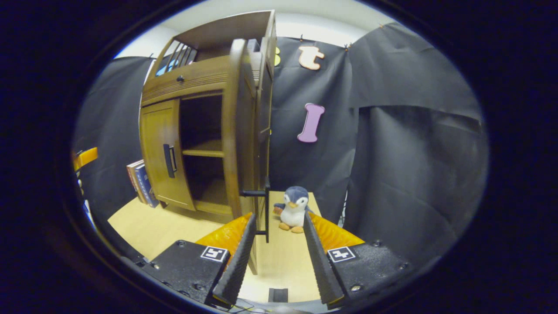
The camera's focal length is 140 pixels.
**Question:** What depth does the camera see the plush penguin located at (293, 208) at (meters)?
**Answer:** 0.529 m

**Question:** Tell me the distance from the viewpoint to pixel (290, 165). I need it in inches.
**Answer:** 41.7 in

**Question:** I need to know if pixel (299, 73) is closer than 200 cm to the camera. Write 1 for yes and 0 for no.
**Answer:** 1

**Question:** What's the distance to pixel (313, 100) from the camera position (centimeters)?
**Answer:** 89.4 cm

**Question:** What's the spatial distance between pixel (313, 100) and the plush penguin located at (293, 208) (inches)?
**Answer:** 32.3 in

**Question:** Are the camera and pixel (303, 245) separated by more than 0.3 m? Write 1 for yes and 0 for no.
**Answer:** 1

